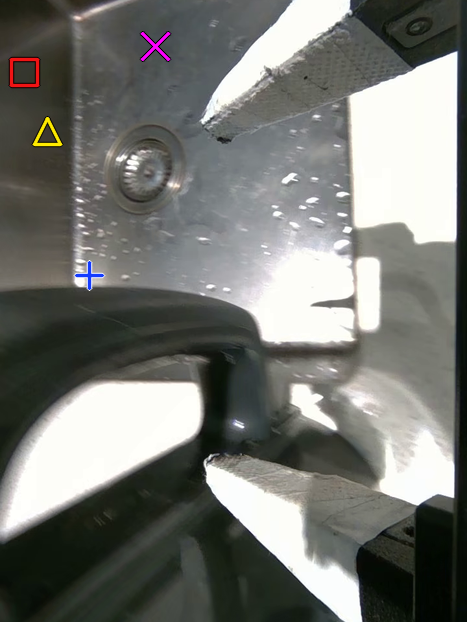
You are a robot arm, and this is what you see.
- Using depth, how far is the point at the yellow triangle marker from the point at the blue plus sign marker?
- Straight-line distance, the point at the yellow triangle marker to the point at the blue plus sign marker: 188 mm.
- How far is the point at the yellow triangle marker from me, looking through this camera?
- From the viewpoint of this photo, the point at the yellow triangle marker is 547 mm away.
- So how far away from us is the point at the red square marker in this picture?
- The camera is separated from the point at the red square marker by 514 mm.
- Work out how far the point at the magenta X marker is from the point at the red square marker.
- Measured in 3D, the distance from the point at the magenta X marker to the point at the red square marker is 166 mm.
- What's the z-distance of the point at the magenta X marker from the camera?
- By my estimate, the point at the magenta X marker is 560 mm from the camera.
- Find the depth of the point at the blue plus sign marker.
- The point at the blue plus sign marker sits 575 mm from the camera.
